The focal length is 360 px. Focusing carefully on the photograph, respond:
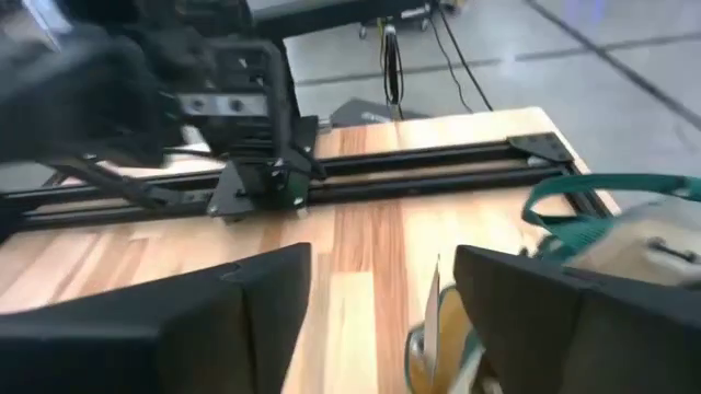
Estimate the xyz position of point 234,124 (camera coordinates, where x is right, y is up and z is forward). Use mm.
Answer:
(-58, 38, 178)

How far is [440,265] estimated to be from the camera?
35.7 cm

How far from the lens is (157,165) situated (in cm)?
17.9

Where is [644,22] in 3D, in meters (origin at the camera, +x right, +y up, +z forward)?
(2.333, 1.401, 2.791)

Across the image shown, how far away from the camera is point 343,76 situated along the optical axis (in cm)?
260.8

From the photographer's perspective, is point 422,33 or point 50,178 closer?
point 50,178

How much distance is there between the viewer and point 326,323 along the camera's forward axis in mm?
327

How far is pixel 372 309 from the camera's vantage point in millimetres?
331

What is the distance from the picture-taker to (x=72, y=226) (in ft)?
1.55

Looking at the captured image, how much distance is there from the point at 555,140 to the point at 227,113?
0.42 meters

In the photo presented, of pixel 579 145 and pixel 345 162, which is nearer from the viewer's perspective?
pixel 345 162

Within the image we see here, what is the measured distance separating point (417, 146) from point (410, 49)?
2.70 meters

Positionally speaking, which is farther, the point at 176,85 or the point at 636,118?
the point at 636,118

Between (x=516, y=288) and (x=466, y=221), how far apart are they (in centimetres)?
32.8

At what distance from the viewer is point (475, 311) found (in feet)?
0.32

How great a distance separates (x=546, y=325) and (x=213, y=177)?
0.47 m

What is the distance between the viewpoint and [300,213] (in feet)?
1.41
